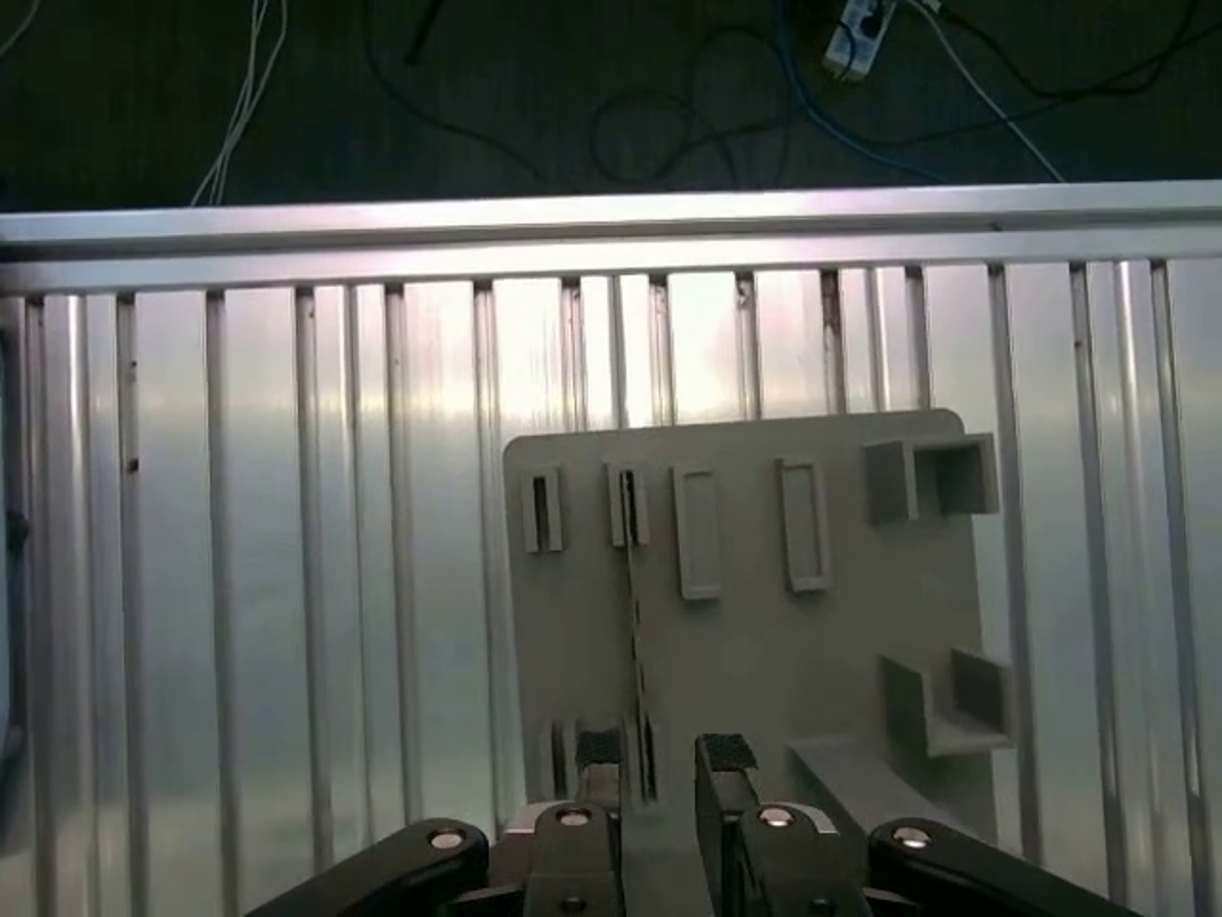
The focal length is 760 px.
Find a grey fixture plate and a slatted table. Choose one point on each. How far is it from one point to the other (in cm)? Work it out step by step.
Grey fixture plate: pixel (842, 650), depth ≈ 33.2 cm
Slatted table: pixel (249, 612), depth ≈ 33.1 cm
Gap in the image plane ≈ 26.2 cm
Depth gap = 33.2 - 33.1 = 0.1 cm
Straight-line distance = √(gap in the image plane² + depth gap²) = √(26.2² + 0.1²) = 26.2 cm
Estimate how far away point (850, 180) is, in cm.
118.9
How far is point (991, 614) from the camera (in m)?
0.343
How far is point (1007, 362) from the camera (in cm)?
35.1
